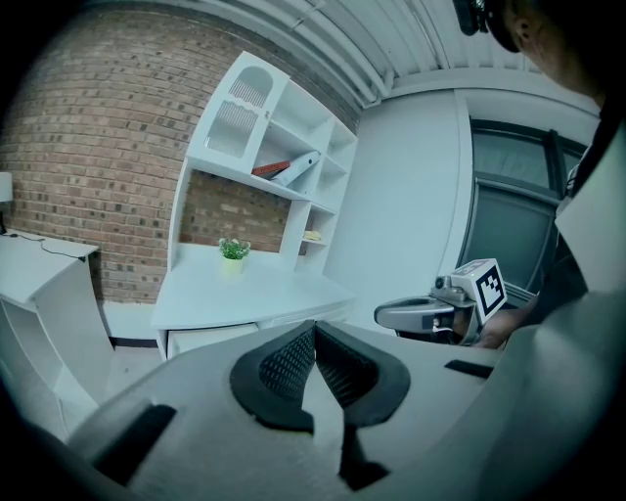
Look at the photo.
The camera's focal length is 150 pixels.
The camera's distance to the point at (270, 240) comes out to 116.3 cm.
The estimated distance from the point at (325, 234) to the point at (361, 162) is 84.6 cm.
In this image, the depth of the point at (325, 234) is roughly 116.7 cm.
Judging by eye, the point at (361, 162) is 131.7 cm from the camera.
Measured from the camera, the point at (382, 278) is 108.6 cm away.
Of the point at (336, 371) and the point at (346, 115), the one sitting further away is the point at (346, 115).
